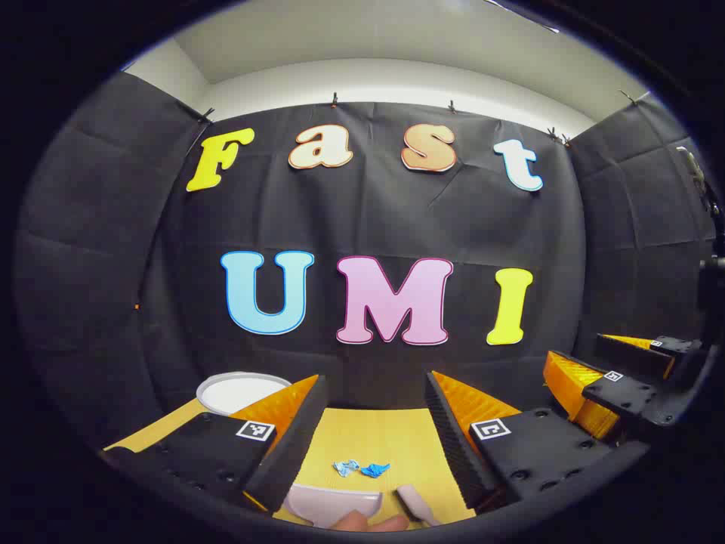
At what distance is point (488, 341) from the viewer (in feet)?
1.907

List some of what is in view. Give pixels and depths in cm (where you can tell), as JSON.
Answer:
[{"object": "blue trash scraps", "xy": [376, 470]}, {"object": "pale broom", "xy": [416, 505]}, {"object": "yellow desktop", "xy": [373, 437], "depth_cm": 48.7}, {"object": "pale dustpan", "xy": [332, 503]}, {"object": "white garbage bin", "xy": [239, 391], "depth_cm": 43.9}]

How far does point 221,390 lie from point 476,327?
0.674 m

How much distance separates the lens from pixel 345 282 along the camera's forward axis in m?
0.604

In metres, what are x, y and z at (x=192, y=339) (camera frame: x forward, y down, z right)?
(0.608, 0.242, -0.552)

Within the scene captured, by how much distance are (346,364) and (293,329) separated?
0.177m

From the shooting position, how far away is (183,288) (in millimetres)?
612

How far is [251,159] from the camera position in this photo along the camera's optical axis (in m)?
0.609

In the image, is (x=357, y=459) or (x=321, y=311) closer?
(x=357, y=459)

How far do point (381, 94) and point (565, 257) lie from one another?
859 mm

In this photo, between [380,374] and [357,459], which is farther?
[380,374]

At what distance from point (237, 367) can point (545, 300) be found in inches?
38.03

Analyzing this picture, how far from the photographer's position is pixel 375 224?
1.939 ft

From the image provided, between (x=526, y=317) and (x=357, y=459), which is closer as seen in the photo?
(x=357, y=459)

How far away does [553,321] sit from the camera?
22.56 inches

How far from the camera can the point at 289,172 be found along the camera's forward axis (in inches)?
23.57

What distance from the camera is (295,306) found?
0.601 m

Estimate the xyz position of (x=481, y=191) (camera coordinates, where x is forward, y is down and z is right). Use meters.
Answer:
(0.580, -0.257, 0.328)
